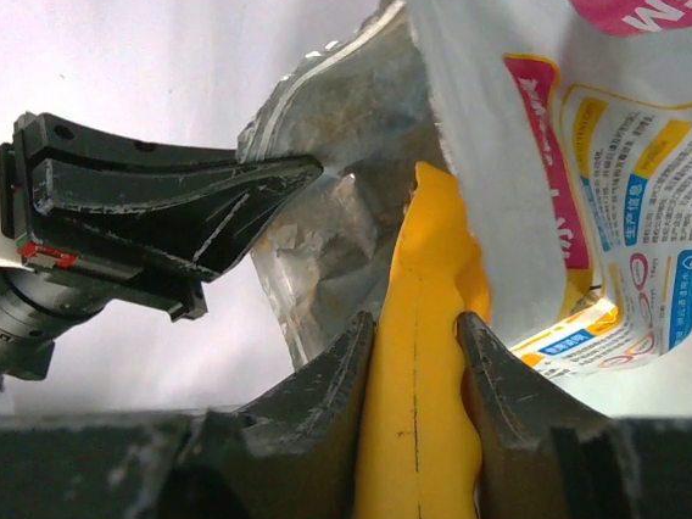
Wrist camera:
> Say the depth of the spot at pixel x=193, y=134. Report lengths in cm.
61.3
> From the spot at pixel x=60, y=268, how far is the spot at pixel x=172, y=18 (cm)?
39.0
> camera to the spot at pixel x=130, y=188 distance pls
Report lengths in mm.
237
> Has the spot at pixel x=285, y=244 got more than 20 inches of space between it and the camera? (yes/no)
no
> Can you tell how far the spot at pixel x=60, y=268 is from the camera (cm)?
23.5
